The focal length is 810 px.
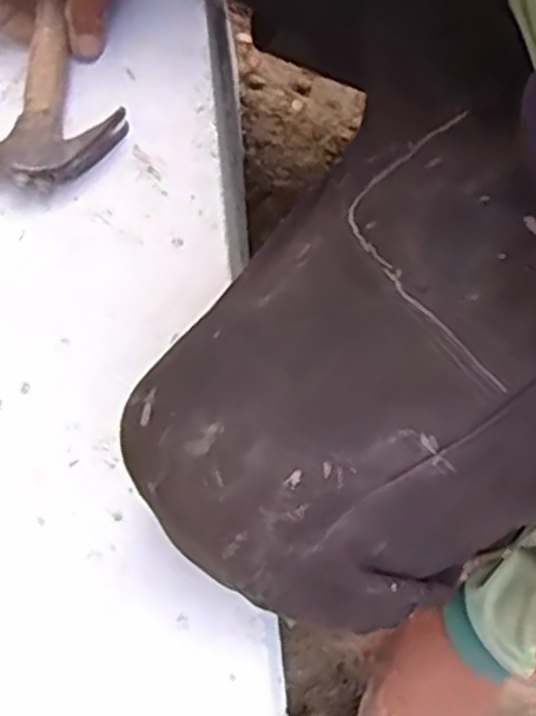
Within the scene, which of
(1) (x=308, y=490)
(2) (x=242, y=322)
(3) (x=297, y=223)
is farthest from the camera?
(3) (x=297, y=223)

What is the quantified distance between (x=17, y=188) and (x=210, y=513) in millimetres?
290

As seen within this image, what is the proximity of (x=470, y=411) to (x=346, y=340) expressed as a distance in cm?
6.1

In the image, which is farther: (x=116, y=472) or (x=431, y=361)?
(x=116, y=472)

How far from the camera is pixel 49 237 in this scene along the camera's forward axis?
525 mm

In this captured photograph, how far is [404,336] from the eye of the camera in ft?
1.110

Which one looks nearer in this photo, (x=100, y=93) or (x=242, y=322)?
(x=242, y=322)

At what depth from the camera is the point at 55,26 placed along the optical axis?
1.774 ft

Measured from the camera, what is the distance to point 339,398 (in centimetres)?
32.9

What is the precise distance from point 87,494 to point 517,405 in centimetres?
25.4

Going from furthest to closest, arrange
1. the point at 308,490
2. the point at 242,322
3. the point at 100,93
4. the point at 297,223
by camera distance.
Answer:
the point at 100,93
the point at 297,223
the point at 242,322
the point at 308,490

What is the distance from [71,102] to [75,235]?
0.090 m

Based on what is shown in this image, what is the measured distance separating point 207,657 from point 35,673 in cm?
9.7

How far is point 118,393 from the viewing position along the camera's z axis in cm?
49.5

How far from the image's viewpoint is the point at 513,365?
34.4cm

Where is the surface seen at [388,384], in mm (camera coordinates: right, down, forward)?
(50, 11, 332)

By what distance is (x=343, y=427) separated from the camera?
329mm

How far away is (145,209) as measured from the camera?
0.528 m

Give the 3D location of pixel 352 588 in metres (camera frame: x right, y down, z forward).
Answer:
(0.037, 0.100, 0.344)

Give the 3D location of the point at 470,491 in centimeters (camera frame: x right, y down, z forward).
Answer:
(8.8, 5.8, 34.6)

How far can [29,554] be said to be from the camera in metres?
0.457

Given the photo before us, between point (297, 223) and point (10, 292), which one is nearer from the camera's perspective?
point (297, 223)

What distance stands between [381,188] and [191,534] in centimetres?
18.4
